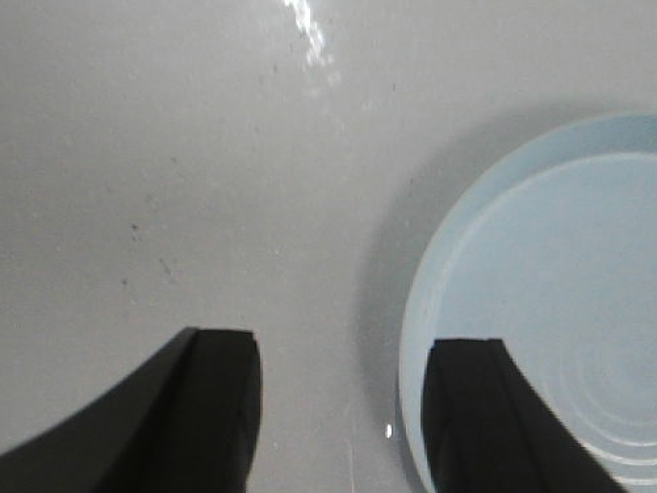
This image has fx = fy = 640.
I want to know how far the spot at (385, 339) is from the camera. In cm, please. Format: JSON
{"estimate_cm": 23.9}
How far would I have to move to get from the spot at (430, 360) to the spot at (565, 309) in a straight line in cm? Format: JSON
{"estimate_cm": 14.9}
depth of the spot at (12, 280)
In cm, please. Format: JSON
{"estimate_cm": 24.0}
Which sits closer to the camera, the spot at (430, 360) or the spot at (114, 176), in this frame? Format: JSON
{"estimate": "spot at (430, 360)"}
What's the depth to the spot at (565, 309) in cm? Format: JSON
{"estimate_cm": 24.1}
the camera and the spot at (117, 188) less than 20 centimeters apart? Format: JSON
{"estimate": false}
Please compute the straight-line distance between the spot at (385, 339) and the spot at (117, 188). In cm, please. Format: JSON
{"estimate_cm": 11.4}
